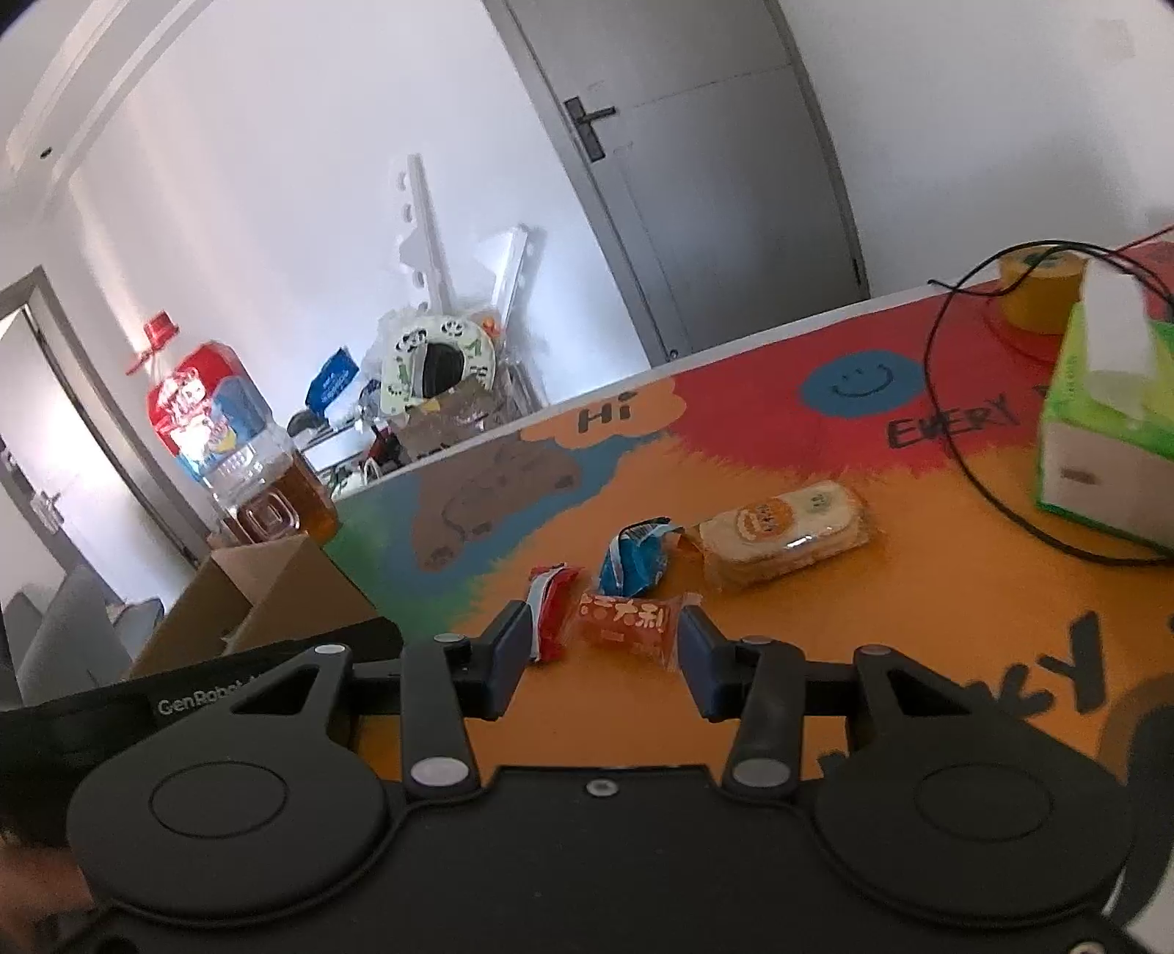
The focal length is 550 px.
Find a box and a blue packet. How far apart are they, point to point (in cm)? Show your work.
Box: pixel (320, 601), depth ≈ 29.0 cm
Blue packet: pixel (633, 564), depth ≈ 28.1 cm
Offset in the image plane ≈ 18.6 cm
Depth offset = 29.0 - 28.1 = 0.9 cm
Total distance = √(offset in the image plane² + depth offset²) = √(18.6² + 0.9²) = 18.6 cm
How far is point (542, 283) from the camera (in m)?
1.810
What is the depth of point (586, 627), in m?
0.269
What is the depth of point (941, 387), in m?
0.323
